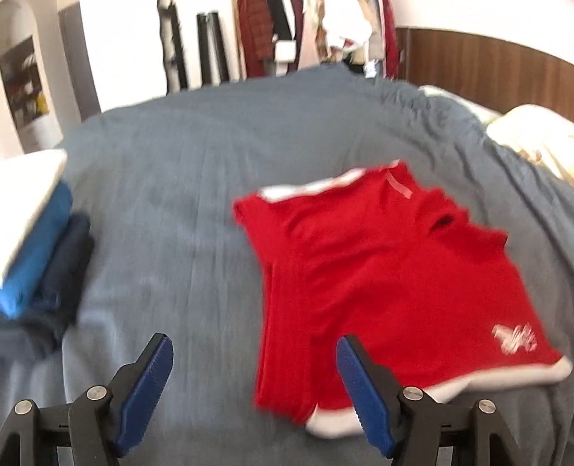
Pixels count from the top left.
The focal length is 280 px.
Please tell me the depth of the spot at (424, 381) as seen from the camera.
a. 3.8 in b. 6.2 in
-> b.
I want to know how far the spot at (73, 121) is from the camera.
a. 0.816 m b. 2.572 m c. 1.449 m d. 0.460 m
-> b.
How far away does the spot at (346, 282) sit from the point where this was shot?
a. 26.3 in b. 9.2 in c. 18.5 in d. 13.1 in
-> b.
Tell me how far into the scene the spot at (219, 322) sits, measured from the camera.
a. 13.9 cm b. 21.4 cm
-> b.
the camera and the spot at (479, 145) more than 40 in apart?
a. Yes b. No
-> b.
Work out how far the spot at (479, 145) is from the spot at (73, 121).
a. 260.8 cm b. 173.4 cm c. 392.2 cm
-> c.
